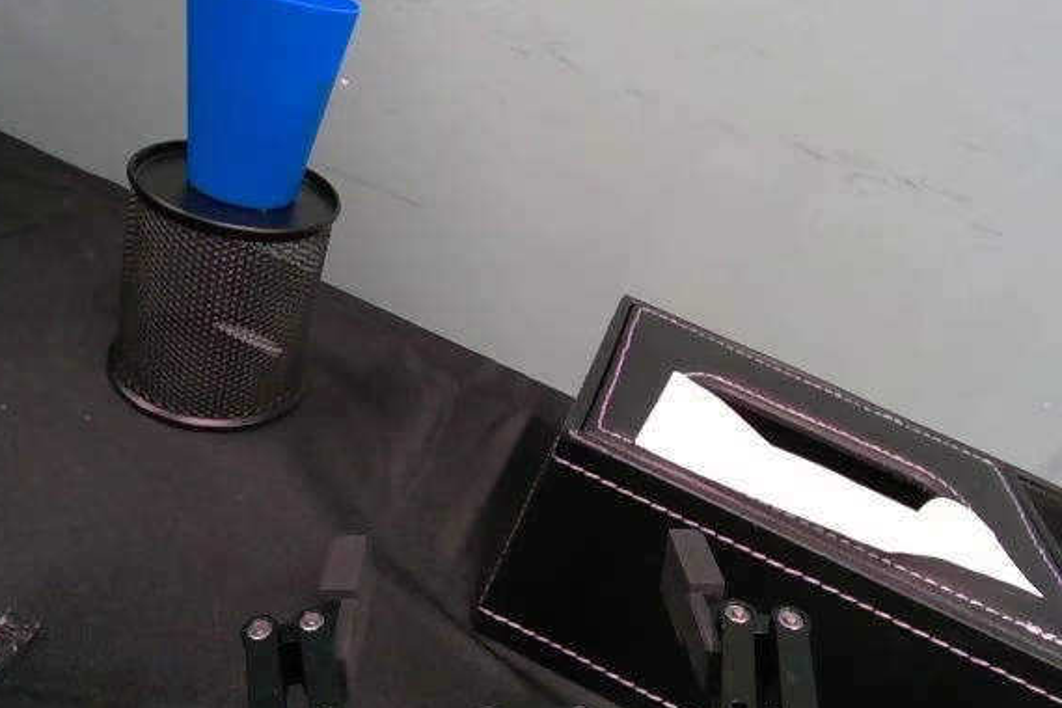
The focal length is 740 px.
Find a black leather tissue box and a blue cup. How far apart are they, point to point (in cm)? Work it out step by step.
Black leather tissue box: at (936, 656), depth: about 21.3 cm
Blue cup: at (269, 32), depth: about 24.9 cm
Offset across the image: about 28.4 cm
Depth offset = 24.9 - 21.3 = 3.6 cm
Total distance = sqrt(offset across the image^2 + depth offset^2) = sqrt(28.4^2 + 3.6^2) = 28.6 cm
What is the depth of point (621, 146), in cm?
65.9
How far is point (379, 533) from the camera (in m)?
0.294
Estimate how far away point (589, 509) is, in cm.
22.9
